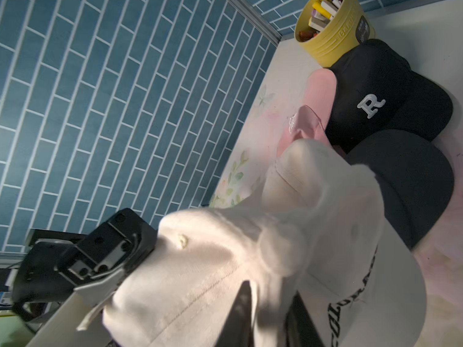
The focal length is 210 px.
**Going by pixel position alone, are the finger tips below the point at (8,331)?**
No

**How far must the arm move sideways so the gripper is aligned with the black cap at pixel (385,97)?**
Right by 20.1 cm

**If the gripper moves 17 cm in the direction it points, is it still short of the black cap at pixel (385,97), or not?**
Yes

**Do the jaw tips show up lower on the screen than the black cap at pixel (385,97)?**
Yes

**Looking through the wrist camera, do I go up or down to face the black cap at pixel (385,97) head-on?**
Up

